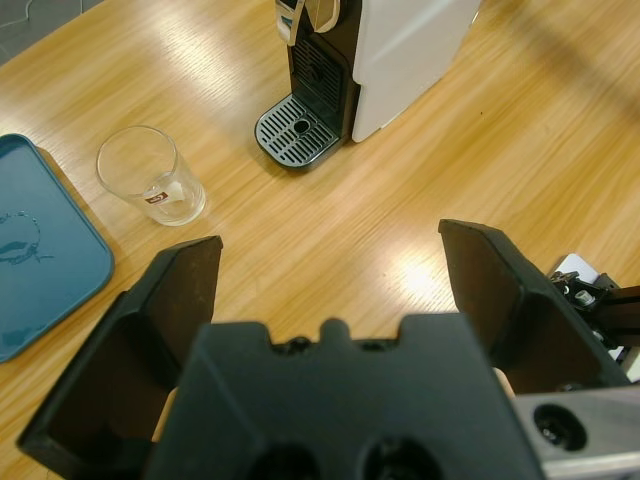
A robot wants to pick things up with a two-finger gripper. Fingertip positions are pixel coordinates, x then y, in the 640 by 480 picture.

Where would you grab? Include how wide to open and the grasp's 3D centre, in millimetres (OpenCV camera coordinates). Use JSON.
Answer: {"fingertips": [[113, 206], [187, 147]], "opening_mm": 90, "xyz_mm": [-172, -82, 291]}

